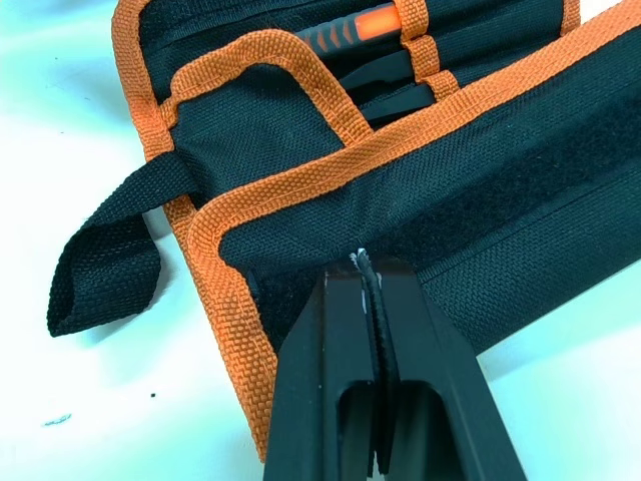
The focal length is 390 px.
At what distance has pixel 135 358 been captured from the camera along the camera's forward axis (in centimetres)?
10.3

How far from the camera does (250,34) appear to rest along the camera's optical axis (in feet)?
0.399

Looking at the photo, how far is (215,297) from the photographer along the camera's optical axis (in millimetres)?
96

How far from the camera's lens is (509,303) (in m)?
0.095

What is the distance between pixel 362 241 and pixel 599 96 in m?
0.085

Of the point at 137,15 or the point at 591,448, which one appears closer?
the point at 591,448

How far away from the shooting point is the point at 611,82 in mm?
117

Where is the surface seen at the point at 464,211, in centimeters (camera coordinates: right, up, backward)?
(3.9, 0.7, -10.5)

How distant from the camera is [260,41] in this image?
0.121m

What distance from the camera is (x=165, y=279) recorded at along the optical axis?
0.111 meters

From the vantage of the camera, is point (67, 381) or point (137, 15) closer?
point (67, 381)

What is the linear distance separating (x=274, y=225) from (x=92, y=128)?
0.081 meters

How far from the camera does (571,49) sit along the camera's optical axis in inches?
4.75

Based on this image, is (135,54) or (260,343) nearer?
(260,343)

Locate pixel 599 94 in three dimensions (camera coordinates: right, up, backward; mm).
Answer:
(84, 43, -116)

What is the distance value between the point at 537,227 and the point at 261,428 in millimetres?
85

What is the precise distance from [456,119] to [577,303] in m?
0.063

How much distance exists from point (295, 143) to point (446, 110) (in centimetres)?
4.5

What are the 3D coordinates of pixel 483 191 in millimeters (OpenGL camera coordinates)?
(45, 12, -107)

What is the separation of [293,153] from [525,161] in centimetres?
6.6

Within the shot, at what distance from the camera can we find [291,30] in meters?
0.125
